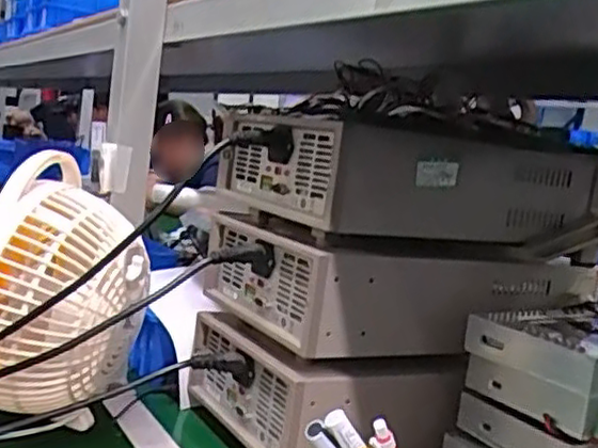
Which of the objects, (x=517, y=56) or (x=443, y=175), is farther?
(x=517, y=56)

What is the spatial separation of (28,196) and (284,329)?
0.862 feet

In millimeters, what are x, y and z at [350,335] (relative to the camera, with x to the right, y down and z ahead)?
(45, 96, 639)

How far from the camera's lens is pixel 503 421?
0.63 meters

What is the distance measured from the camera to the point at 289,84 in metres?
1.34

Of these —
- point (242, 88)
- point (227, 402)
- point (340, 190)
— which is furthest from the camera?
point (242, 88)

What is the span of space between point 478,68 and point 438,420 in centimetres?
47.3

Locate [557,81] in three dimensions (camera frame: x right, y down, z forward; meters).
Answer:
(0.360, -0.198, 1.039)

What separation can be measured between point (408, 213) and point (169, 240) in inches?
42.62

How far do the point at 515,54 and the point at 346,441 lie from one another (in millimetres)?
610

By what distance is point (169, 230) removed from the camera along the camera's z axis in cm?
167.9

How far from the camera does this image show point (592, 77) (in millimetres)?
1060

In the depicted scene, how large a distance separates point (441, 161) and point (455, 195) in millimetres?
39

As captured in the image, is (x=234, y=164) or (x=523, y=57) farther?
(x=523, y=57)

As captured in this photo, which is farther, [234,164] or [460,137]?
[234,164]

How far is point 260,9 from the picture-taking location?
26.03 inches

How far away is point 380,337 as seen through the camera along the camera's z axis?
0.66m

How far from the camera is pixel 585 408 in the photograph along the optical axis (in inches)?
21.86

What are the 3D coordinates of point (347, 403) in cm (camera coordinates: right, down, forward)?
(4.2, 15.7, 64.7)

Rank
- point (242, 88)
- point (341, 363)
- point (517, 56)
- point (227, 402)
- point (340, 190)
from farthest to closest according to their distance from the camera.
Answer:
point (242, 88) → point (517, 56) → point (227, 402) → point (341, 363) → point (340, 190)

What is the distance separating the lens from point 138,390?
31.02 inches

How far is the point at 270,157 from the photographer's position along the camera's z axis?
2.270ft

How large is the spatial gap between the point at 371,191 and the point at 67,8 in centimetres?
144.5
